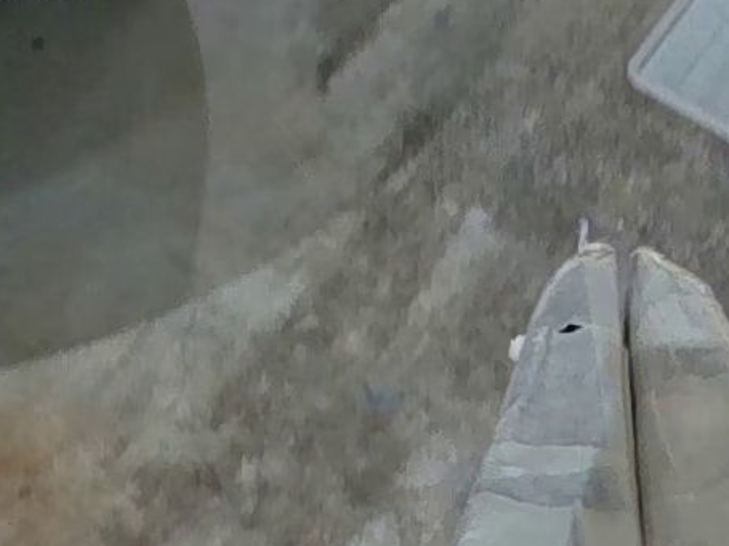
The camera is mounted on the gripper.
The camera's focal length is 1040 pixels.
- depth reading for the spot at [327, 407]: 74 cm
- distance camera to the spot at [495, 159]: 83 cm
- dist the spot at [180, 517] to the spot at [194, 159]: 28 cm
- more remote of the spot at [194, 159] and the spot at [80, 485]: the spot at [194, 159]
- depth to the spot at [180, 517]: 71 cm
